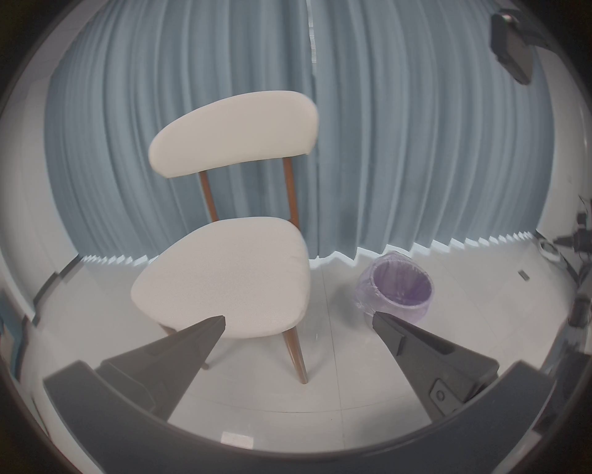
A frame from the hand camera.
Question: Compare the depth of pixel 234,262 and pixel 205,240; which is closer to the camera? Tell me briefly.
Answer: That's pixel 234,262.

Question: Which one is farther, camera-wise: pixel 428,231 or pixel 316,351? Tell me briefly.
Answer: Pixel 428,231.

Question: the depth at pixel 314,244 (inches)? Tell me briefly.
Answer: 34.3 in.

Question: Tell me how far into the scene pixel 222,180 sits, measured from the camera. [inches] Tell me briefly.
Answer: 26.9 in from the camera.

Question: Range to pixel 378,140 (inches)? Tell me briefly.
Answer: About 24.8 in.

